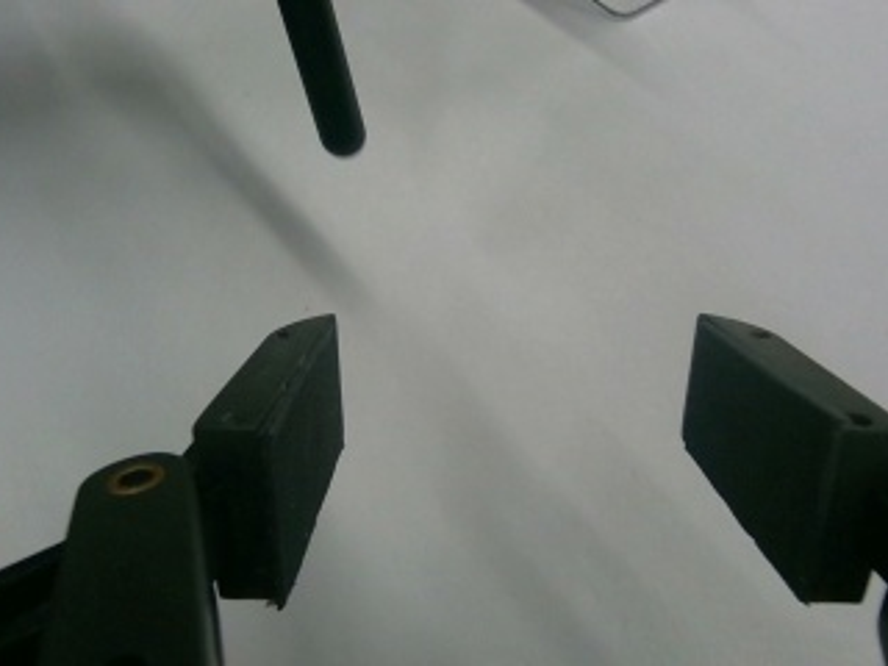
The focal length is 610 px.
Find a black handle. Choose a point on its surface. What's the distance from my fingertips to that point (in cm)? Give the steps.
Where the fingertips would meet: pixel (507, 367), depth ≈ 11.2 cm
Black handle: pixel (320, 79), depth ≈ 14.2 cm
Ahead = object depth - fingertip depth = 14.2 - 11.2 = 3.0 cm
Right of the fingertips ≈ -4.2 cm
Down from the fingertips ≈ -6.7 cm
Distance = √(ahead² + right² + down²) = √(3.0² + (-4.2)² + (-6.7)²) = 8.5 cm
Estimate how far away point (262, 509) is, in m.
0.070
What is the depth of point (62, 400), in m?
0.189
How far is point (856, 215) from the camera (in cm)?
19.7
